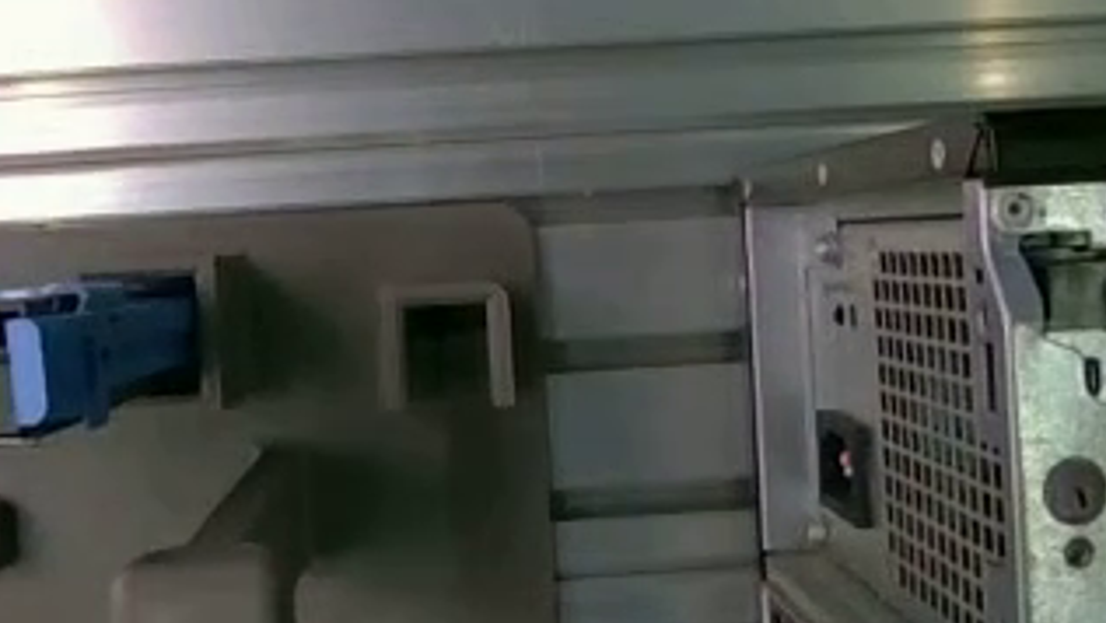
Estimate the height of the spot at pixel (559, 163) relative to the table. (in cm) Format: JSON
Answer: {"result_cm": 0.0}
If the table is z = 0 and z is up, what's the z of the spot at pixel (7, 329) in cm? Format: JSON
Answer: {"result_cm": 16.3}
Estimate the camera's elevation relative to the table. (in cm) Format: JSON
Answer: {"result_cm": 37.4}
